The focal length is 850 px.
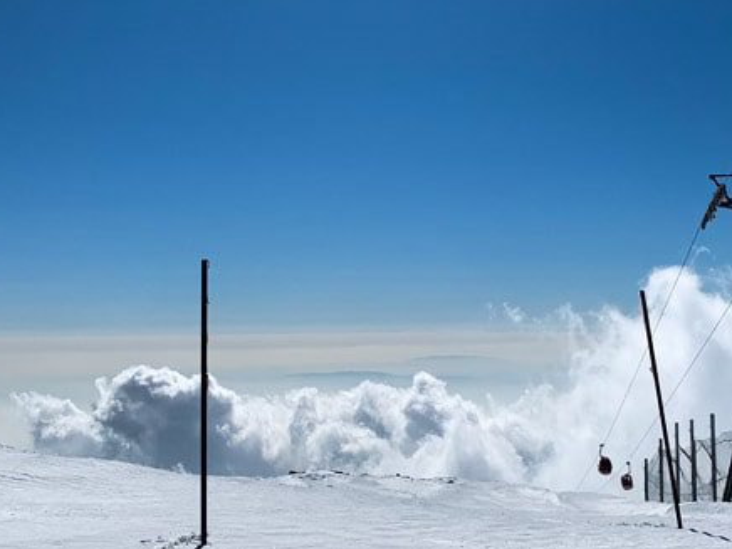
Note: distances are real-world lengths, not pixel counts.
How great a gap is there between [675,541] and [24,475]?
20.8 metres

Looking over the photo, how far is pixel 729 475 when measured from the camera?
42.0m

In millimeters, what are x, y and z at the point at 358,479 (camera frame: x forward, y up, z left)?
(39724, -9516, 299)

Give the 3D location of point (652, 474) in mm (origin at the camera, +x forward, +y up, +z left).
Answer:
(49723, -11989, -17174)

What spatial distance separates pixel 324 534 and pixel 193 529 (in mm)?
3373

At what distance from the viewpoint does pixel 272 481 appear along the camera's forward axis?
37.4 meters

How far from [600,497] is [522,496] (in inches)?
239

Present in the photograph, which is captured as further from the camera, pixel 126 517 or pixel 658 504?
pixel 658 504

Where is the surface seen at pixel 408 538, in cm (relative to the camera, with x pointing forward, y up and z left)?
(2233, -692, -115)

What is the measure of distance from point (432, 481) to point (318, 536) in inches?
818

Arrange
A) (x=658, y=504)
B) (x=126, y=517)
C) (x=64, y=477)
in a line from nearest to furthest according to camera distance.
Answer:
(x=126, y=517), (x=64, y=477), (x=658, y=504)

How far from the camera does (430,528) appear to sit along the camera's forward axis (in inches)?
956

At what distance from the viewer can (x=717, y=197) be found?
4530cm

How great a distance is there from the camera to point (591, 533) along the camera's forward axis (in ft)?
75.0

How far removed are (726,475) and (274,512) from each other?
30.1 meters

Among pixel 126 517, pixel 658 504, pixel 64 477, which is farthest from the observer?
pixel 658 504

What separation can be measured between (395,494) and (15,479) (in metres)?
15.0

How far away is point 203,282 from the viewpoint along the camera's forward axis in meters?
21.4

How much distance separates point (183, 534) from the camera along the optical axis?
2155 cm

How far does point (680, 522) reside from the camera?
81.1 ft

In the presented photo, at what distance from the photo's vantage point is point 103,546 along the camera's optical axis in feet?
64.9

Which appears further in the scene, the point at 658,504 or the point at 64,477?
the point at 658,504

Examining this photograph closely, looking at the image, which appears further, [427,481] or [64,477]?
[427,481]
